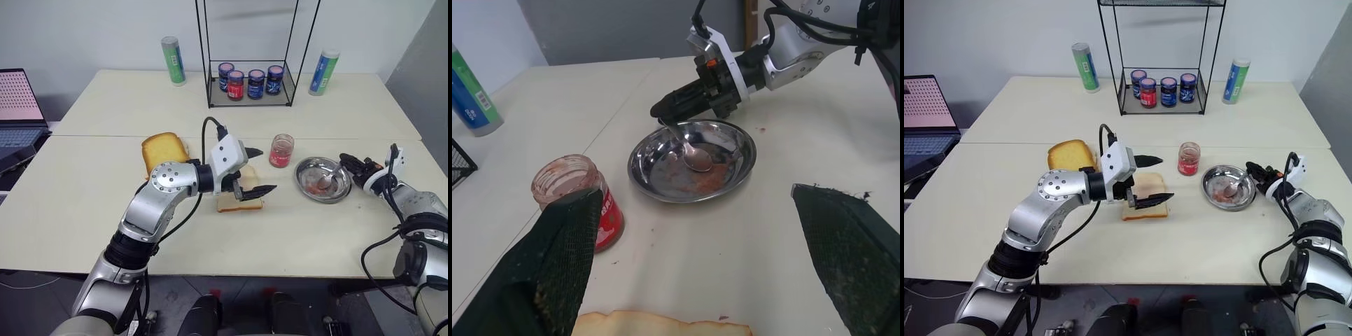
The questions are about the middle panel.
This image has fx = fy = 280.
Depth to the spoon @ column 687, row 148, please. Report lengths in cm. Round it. About 33 cm from the camera.
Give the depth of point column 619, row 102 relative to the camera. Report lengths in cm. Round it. 50 cm or so.
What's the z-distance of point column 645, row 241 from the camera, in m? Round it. Looks like 0.26 m.
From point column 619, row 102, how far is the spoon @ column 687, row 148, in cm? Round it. Looks like 22 cm.
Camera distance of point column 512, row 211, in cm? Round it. Somewhere near 33 cm.
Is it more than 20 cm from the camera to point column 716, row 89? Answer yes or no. yes
